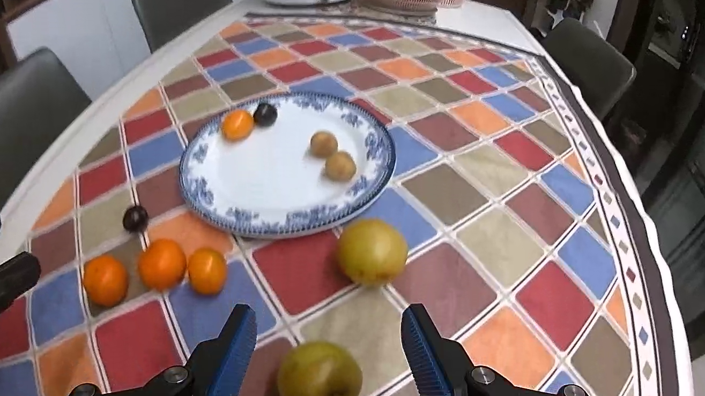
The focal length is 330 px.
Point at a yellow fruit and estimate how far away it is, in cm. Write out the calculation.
Position in the image: (372, 251)
Endpoints: (338, 248), (406, 255)
Size in pixels = sqrt((406 - 338)**2 + (255 - 248)**2) = 68 px
Real size ~ 4.6 cm
Distance = focal length * real size / size in pixels = 330 * 4.6 / 68 = 22.3 cm
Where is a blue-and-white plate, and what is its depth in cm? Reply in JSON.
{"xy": [262, 185], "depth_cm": 30.4}
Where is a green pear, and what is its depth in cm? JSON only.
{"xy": [319, 381], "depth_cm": 16.0}
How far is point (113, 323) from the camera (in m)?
0.22
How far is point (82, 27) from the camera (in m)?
0.71
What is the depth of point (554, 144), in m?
0.36
